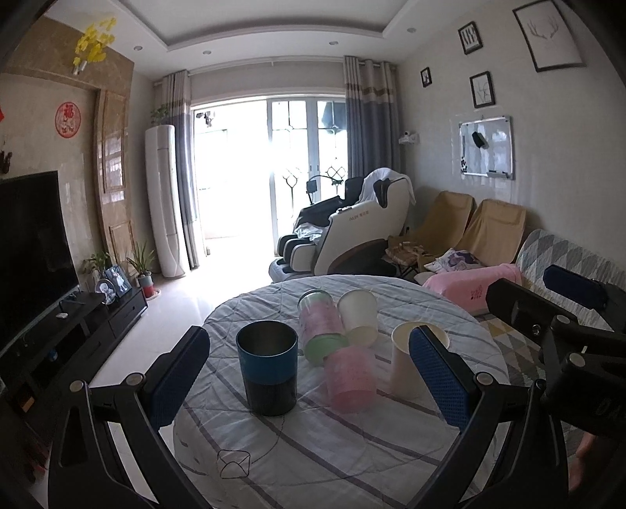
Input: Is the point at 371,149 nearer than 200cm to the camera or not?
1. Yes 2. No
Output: 2.
